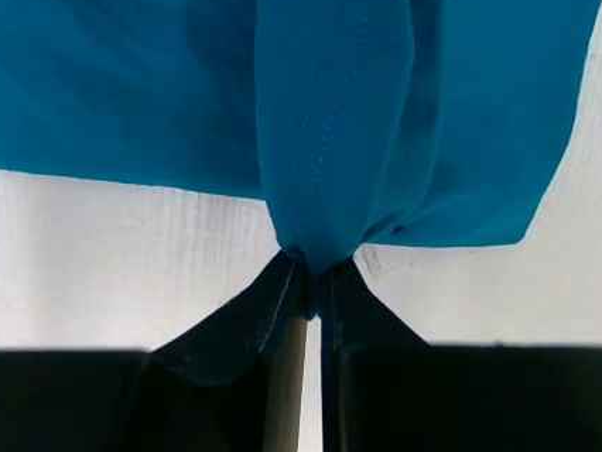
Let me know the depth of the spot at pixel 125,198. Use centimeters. Around 21.8 cm.
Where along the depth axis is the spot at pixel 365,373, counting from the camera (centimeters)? Around 3.4 cm.
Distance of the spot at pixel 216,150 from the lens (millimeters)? Around 208 mm.
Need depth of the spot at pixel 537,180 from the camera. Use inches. Around 8.8 in.
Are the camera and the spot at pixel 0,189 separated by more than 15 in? No.
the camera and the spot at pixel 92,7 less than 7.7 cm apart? No.
